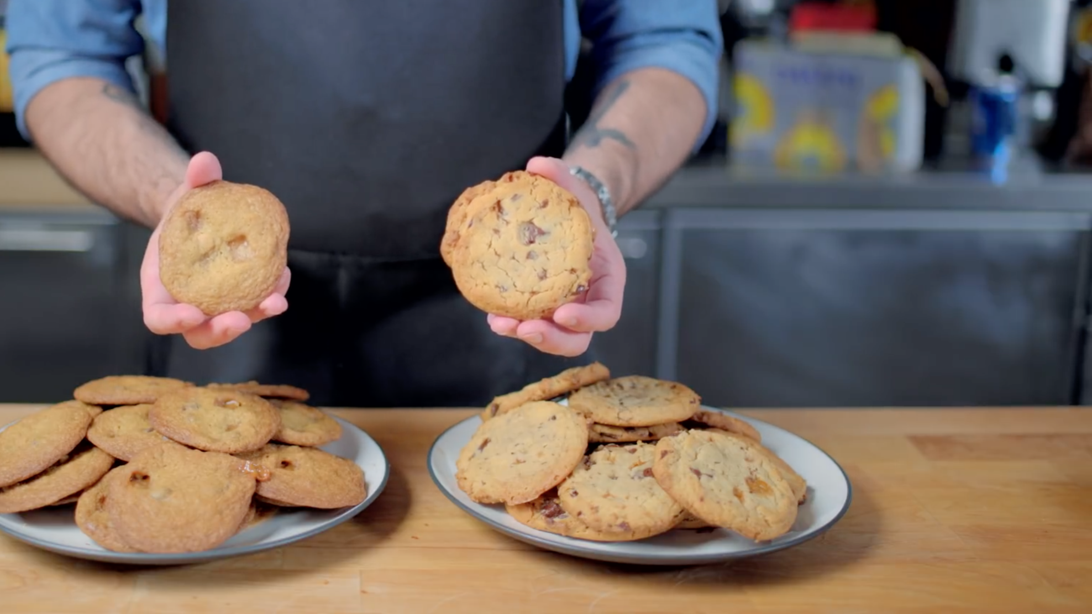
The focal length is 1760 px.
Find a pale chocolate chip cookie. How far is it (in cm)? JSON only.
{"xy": [523, 248], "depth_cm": 115.2}
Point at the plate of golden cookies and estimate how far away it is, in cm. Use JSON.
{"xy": [171, 471], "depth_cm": 106.2}
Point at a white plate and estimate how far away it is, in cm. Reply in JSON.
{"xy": [250, 541], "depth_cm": 105.5}
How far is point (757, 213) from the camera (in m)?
1.967
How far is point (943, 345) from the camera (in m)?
2.013
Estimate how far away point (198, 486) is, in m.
1.053
